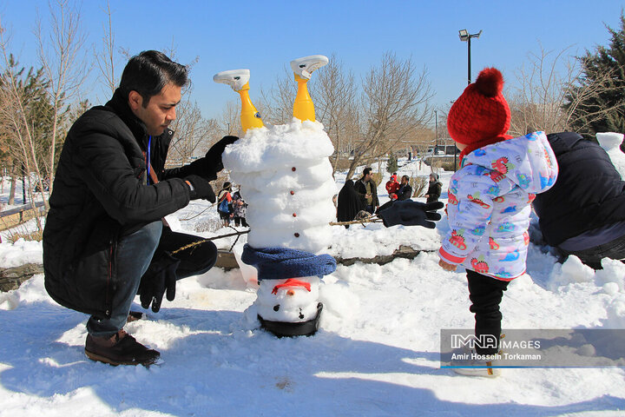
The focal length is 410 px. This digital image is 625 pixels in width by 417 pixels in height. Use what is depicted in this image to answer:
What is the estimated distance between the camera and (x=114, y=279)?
77.4 inches

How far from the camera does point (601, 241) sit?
2.74 metres

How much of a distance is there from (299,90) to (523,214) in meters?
1.43

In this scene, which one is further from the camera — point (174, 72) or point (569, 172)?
point (569, 172)

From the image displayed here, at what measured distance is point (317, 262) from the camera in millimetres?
2381

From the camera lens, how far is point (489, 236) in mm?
2047

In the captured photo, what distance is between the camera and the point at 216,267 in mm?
3594

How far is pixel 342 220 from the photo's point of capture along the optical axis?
8.73 meters

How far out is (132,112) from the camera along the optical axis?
2121 millimetres

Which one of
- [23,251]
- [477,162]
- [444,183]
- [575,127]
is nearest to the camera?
[477,162]

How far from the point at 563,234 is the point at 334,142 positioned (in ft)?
37.3

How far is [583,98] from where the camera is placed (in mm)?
8766

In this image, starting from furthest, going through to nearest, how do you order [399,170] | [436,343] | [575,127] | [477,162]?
[399,170] → [575,127] → [436,343] → [477,162]

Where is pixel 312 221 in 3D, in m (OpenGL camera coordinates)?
(0.00, -0.08, -2.34)

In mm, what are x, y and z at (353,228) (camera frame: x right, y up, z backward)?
(461, -228, -4578)

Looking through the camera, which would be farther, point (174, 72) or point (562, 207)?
point (562, 207)

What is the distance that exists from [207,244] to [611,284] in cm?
283

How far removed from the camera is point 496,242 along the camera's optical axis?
202cm

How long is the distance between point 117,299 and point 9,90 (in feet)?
28.3

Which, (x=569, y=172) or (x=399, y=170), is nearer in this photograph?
(x=569, y=172)

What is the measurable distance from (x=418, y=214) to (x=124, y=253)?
159 cm

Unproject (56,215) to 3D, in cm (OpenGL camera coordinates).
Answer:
(-124, -4, -199)

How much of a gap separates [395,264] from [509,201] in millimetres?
1831
